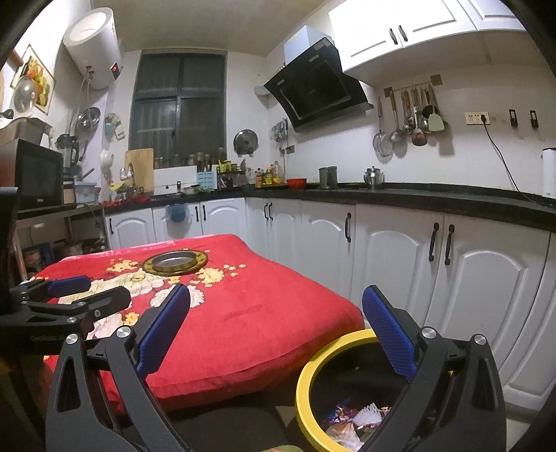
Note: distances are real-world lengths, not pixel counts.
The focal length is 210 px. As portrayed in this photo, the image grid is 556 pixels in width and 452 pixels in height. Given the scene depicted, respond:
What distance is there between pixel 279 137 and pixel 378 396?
2.394 m

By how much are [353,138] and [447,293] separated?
4.134 feet

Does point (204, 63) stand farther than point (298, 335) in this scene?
Yes

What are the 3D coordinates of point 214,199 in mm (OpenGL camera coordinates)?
(-524, 241, -1760)

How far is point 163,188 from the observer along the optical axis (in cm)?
200.1

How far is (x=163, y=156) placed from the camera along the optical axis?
2.038 m

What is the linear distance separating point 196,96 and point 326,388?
279.8 cm

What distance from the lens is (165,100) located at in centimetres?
194.3

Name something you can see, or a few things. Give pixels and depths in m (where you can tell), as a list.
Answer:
- dark window (179,101)
- range hood (316,87): 1.359 m
- yellow-rimmed bin (306,376): 0.255 m

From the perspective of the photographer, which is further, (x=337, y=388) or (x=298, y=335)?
(x=337, y=388)

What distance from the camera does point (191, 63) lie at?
1.962 meters

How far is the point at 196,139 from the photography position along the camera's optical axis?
2170 mm

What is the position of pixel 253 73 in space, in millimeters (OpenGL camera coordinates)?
(-301, 2023, -2261)

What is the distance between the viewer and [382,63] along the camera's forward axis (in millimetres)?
808

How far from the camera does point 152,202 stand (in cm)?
149.9

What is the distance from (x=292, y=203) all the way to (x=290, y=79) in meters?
1.082

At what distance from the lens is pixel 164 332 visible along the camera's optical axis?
8.1 cm

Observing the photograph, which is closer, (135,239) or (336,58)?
(336,58)
